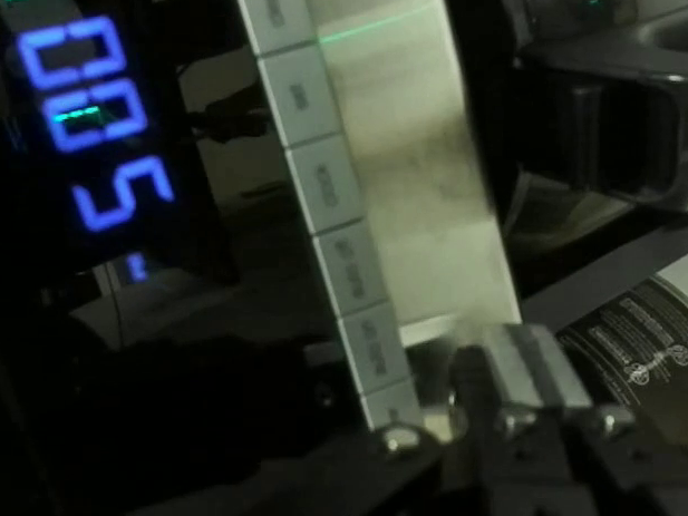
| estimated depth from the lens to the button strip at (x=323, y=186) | 14.7 cm |
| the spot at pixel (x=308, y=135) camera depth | 14.5 cm |
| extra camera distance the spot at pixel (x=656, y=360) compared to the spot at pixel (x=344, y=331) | 23.9 cm |
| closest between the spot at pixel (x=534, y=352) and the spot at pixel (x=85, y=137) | The spot at pixel (x=85, y=137) |
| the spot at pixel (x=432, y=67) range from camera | 15.8 cm |
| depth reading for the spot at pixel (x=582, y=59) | 17.7 cm |
